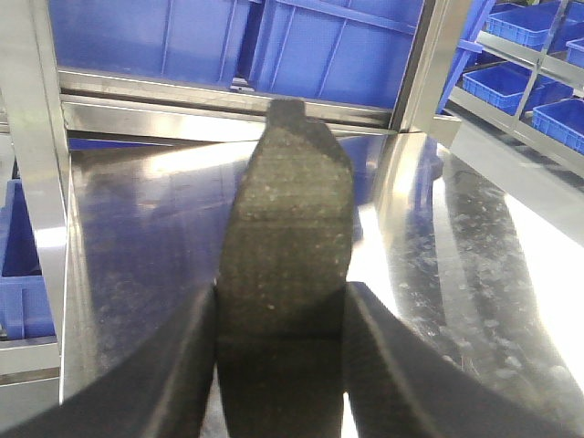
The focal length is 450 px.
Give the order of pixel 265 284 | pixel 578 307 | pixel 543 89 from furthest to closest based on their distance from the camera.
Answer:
1. pixel 543 89
2. pixel 578 307
3. pixel 265 284

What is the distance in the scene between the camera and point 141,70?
73.6cm

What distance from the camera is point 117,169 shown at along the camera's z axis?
0.604 metres

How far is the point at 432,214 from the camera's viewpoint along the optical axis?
23.77 inches

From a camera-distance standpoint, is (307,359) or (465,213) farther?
(465,213)

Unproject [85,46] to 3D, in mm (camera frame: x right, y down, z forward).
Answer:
(-295, -233, 687)

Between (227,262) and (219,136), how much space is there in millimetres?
614

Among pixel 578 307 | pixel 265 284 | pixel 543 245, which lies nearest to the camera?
pixel 265 284

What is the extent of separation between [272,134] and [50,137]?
57.0 centimetres

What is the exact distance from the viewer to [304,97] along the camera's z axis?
2.716 ft

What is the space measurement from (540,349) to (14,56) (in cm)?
64.3

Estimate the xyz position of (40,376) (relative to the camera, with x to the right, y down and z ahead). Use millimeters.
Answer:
(-491, 362, 931)

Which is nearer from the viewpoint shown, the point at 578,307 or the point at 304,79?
the point at 578,307

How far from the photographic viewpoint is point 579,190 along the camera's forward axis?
2310 mm

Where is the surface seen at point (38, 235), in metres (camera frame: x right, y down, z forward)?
(-0.349, 0.052, 0.656)

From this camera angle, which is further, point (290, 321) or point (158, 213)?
point (158, 213)

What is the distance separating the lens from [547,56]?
2452mm

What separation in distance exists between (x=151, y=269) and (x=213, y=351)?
0.363 meters

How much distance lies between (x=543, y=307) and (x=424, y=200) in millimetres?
207

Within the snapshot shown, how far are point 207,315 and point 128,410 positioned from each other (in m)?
0.039

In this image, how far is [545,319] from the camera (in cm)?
46.2

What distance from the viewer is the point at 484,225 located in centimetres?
59.7

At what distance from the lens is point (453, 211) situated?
620 millimetres
